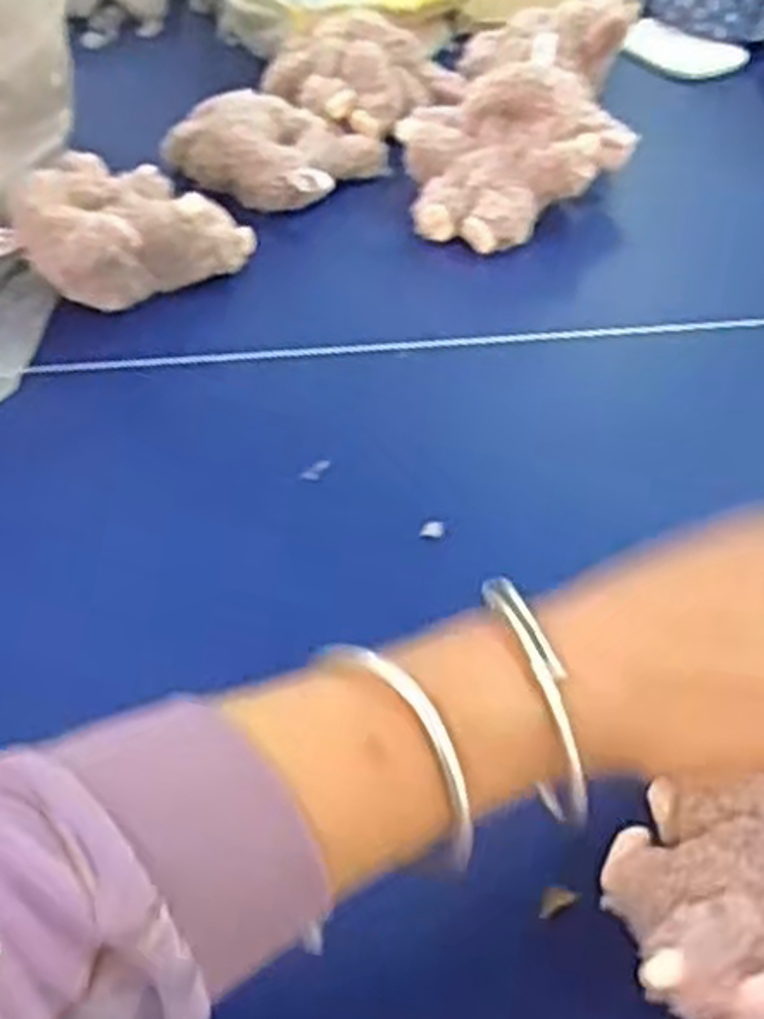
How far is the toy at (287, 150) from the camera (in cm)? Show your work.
Edge pixels: (198, 103), (376, 177)
Real size ≈ 12.2 cm
Apparent size = √((376 - 198)² + (177 - 103)²) = 193 px
Focal length ≈ 1150 px
Depth = focal length × real size / apparent size = 1150 × 12.2 / 193 = 72.7 cm
